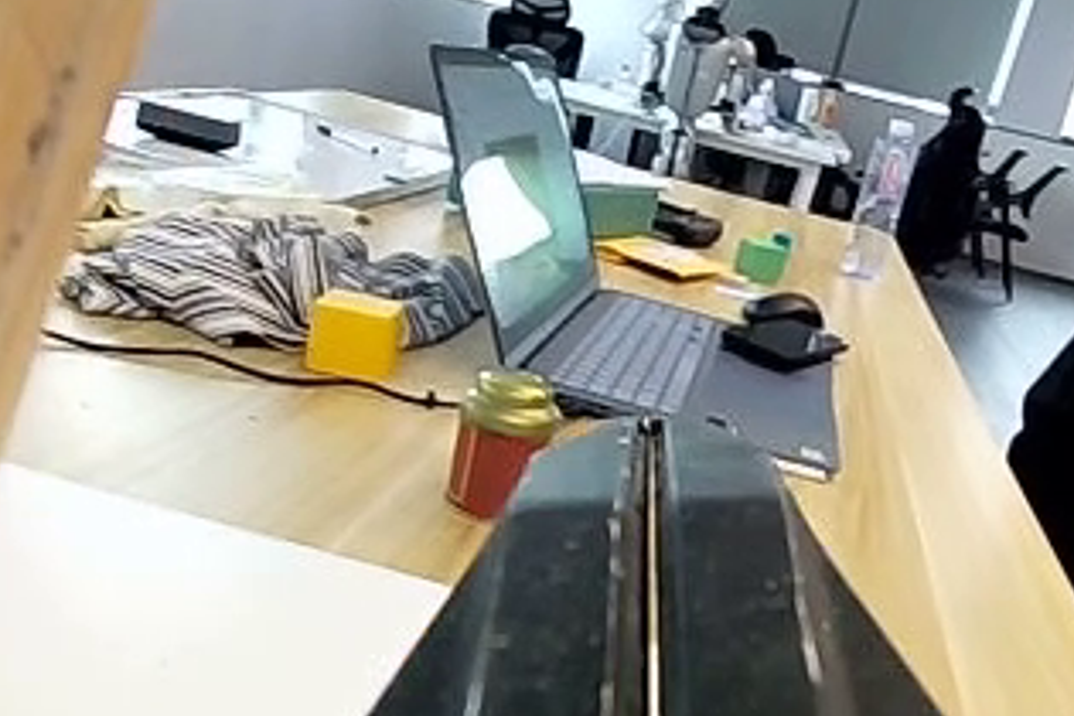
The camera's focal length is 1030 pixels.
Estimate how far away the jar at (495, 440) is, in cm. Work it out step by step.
Actual size ≈ 8.1 cm
Opposite edges: (457, 506), (534, 377)
Apparent size = √((534 - 457)² + (506 - 377)²) = 150 px
Distance from the camera = focal length × actual size / apparent size = 1030 × 8.1 / 150 = 55.6 cm
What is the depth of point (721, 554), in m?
0.071
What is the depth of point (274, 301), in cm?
73.7
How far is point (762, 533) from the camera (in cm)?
7.3
